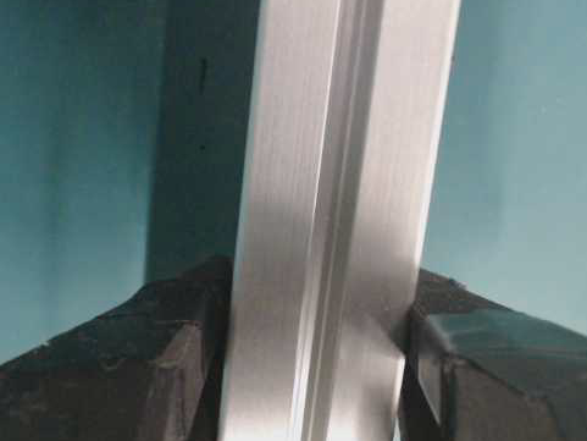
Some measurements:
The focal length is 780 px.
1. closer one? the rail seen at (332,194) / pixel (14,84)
Going with the rail seen at (332,194).
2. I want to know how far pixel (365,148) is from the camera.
12.0 centimetres.
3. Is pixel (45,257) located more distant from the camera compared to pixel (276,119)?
Yes.
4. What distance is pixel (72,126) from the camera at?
Maybe 16.2 centimetres.
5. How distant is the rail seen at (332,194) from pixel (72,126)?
It's about 6.6 centimetres.
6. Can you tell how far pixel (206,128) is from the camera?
Somewhere near 16.3 centimetres.
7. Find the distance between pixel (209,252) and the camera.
It's about 16.9 centimetres away.
